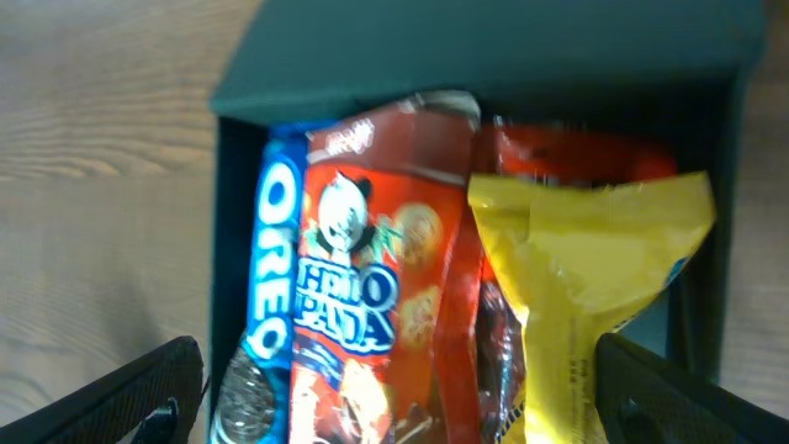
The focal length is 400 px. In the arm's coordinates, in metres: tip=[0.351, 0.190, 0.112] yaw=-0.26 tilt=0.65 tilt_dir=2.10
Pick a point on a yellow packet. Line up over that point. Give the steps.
Yellow packet: at (589, 248)
Spot straight below the gripper: (449, 329)
Gap right in the image: about 0.041 m
Gap up in the image: about 0.028 m
Image right, in the arm's axes = (cos(yaw), sin(yaw)) = (cos(-0.26), sin(-0.26)) = (0.966, -0.257)
Image up, in the arm's axes = (-sin(yaw), cos(yaw)) = (0.257, 0.966)
Move = gap right * image right + gap up * image up = 0.041 * (0.966, -0.257) + 0.028 * (0.257, 0.966) = (0.047, 0.017) m
New position = tip + move = (0.351, 0.190) + (0.047, 0.017) = (0.398, 0.207) m
Distance to move = sqrt(0.047^2 + 0.017^2) = 0.050 m
Already lined up (within 0.02 m)? 0.050 >= 0.02, so no
